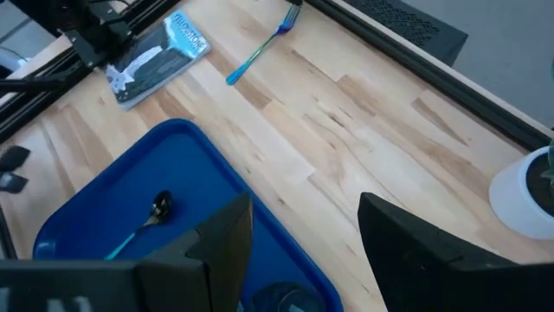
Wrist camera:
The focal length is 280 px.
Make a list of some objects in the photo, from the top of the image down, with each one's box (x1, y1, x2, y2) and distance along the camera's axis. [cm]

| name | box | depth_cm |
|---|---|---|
| blue fork | [226, 4, 301, 85] | 56.2 |
| book with whale cover | [105, 10, 210, 110] | 61.0 |
| blue tray | [33, 120, 343, 312] | 50.7 |
| white plant pot | [489, 146, 554, 239] | 33.0 |
| metal spoon | [105, 191, 172, 260] | 45.9 |

